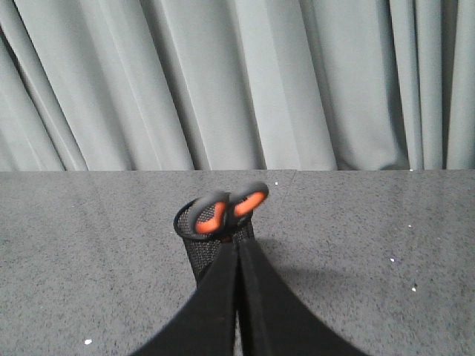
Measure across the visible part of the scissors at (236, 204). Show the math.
Actual size ≈ 7.9 cm
Opposite edges: (190, 225), (268, 191)
Size in the image = √((268 − 190)² + (225 − 191)²) = 85 px
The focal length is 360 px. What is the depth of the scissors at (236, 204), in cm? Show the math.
Distance from the camera = focal length × actual size / size in the image = 360 × 7.9 / 85 = 33.5 cm
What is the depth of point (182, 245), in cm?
52.0
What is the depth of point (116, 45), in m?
0.638
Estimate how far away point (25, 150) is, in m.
0.870
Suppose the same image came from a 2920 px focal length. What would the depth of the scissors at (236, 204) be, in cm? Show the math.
Distance from the camera = focal length × actual size / size in the image = 2920 × 7.9 / 85 = 271.4 cm
